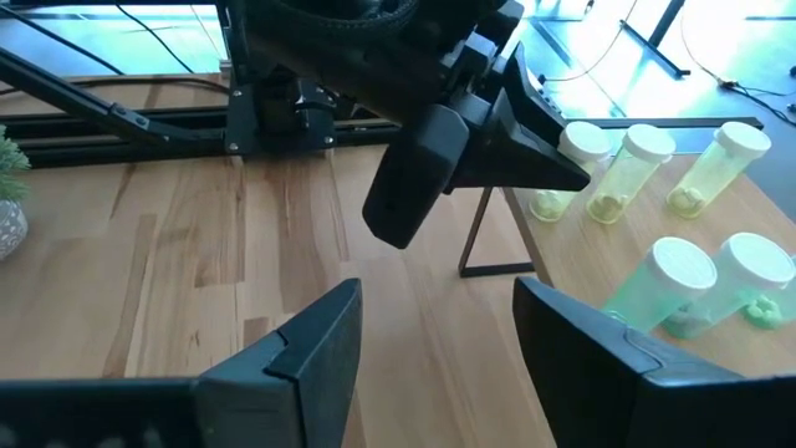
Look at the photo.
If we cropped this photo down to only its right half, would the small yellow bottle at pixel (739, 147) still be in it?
yes
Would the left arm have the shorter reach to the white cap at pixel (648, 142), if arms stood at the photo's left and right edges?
no
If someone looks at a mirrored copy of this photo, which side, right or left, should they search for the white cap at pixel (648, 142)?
left
